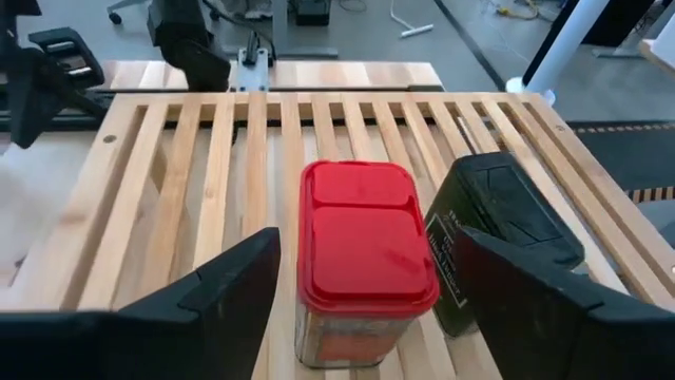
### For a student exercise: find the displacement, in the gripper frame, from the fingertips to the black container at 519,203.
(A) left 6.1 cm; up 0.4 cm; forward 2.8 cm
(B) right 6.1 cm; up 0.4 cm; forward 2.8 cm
(B)

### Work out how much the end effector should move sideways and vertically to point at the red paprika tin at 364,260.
left 0.2 cm; down 0.6 cm

